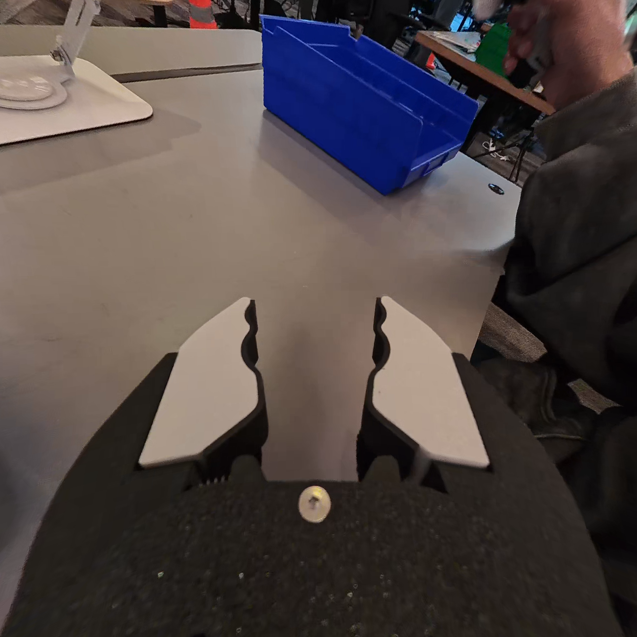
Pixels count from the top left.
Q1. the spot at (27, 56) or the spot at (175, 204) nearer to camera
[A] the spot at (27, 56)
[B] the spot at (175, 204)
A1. B

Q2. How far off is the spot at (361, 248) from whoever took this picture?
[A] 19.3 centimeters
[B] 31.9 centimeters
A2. B

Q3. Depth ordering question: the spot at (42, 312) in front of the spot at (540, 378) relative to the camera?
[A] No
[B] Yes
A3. B

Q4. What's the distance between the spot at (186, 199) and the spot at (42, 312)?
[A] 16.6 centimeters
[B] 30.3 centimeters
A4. A

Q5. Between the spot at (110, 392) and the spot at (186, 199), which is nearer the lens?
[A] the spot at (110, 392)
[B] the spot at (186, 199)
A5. A

